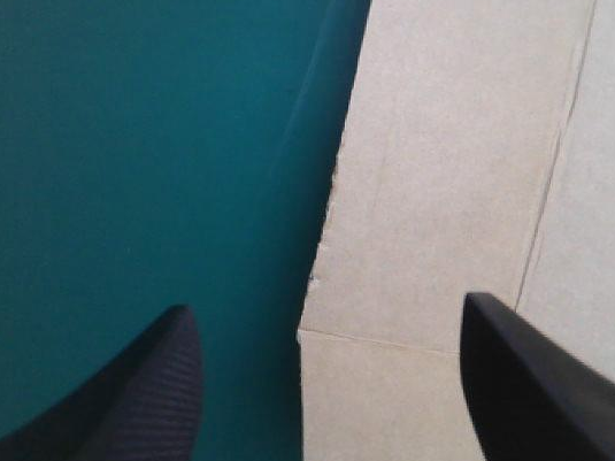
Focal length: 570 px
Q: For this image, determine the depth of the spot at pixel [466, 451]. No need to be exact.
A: 268 mm
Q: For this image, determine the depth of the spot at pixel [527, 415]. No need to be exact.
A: 87 mm
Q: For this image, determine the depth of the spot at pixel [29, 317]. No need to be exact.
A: 313 mm
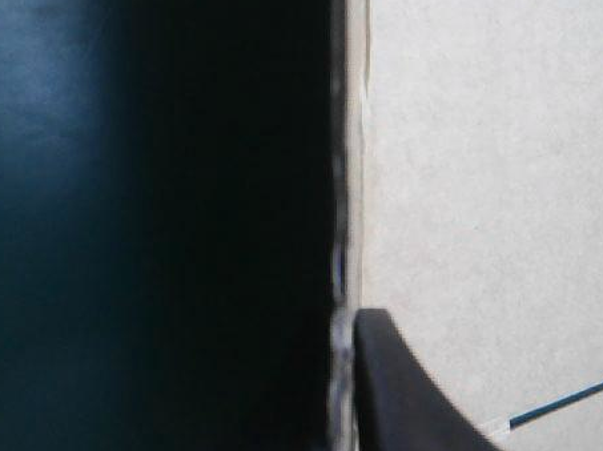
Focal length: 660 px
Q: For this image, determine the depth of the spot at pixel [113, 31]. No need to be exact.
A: 139 mm
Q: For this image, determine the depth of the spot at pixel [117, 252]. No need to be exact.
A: 152 mm
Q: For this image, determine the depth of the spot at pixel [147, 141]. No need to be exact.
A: 148 mm
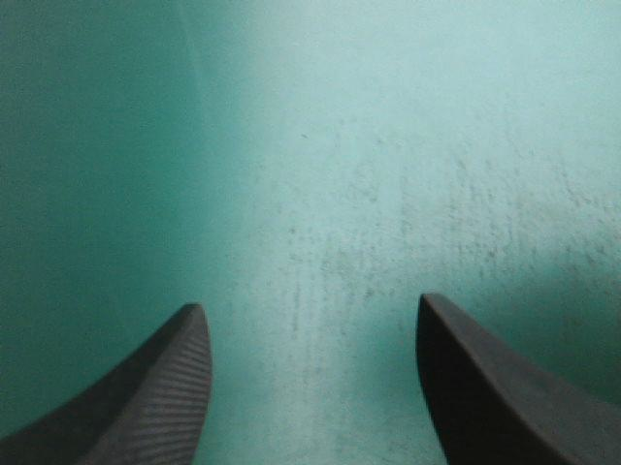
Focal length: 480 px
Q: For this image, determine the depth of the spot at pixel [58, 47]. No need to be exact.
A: 394 mm
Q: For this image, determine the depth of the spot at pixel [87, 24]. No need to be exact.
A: 405 mm
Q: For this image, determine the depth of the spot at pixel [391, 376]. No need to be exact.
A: 358 mm
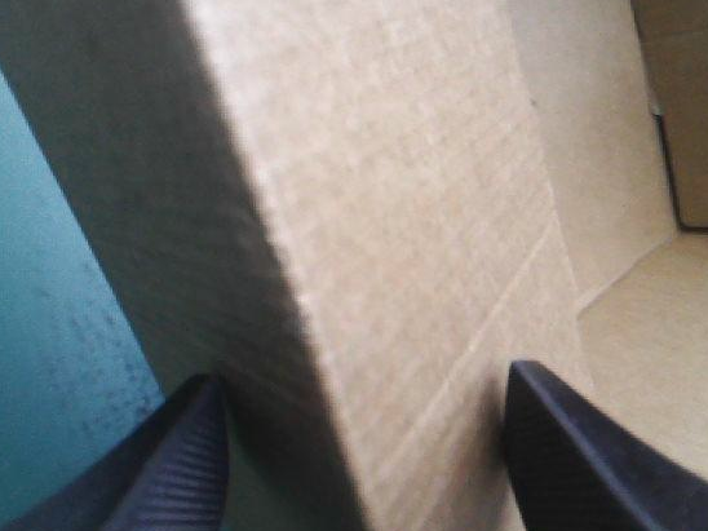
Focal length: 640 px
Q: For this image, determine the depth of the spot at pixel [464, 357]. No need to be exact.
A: 122 mm
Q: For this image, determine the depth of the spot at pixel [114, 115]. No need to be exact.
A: 108 mm
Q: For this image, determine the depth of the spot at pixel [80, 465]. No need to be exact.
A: 326 mm
